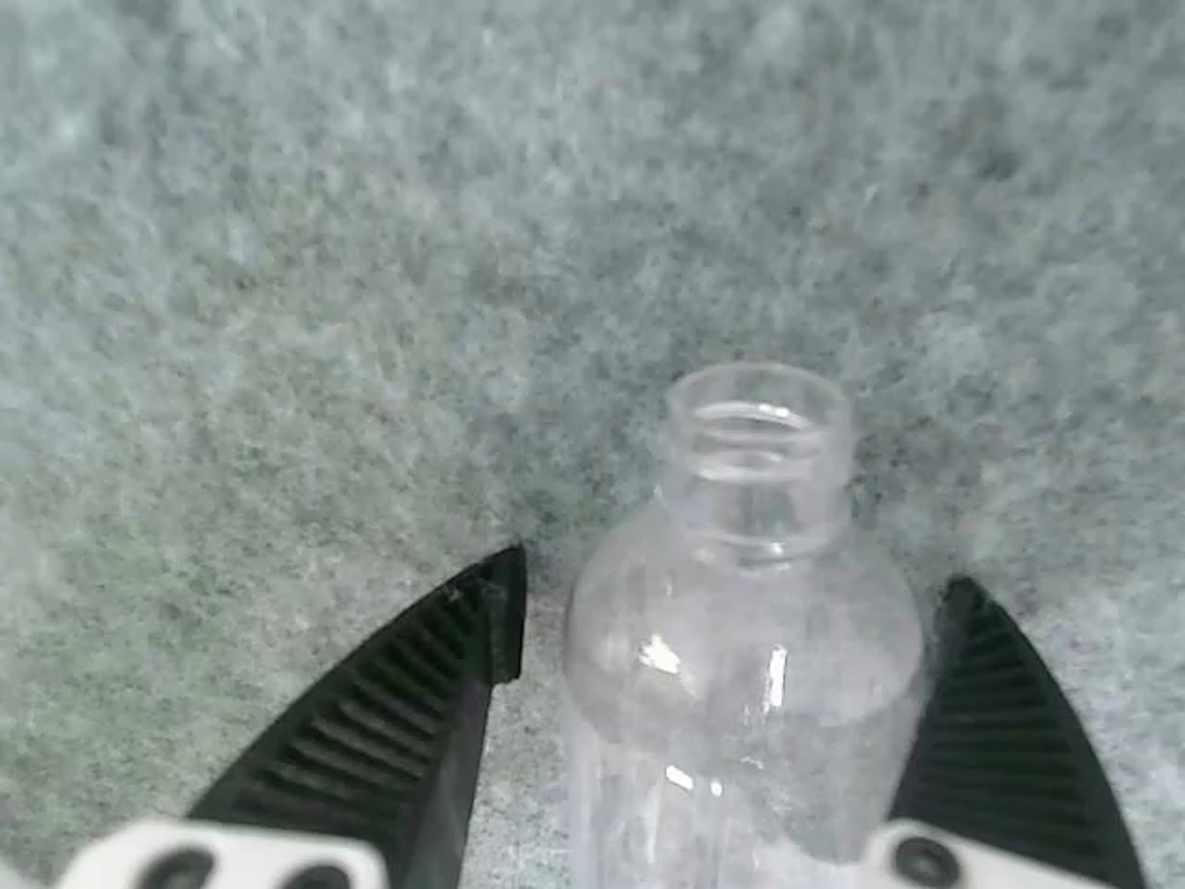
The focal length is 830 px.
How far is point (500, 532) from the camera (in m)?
0.12
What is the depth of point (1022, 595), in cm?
11.4
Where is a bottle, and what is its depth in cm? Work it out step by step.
Location: (747, 676)
Opposite edges: (565, 626), (923, 626)
Apparent size = 923 - 565 = 358 px
True size ≈ 4.7 cm
Distance = focal length * true size / apparent size = 830 * 4.7 / 358 = 10.9 cm
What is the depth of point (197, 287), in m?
0.10
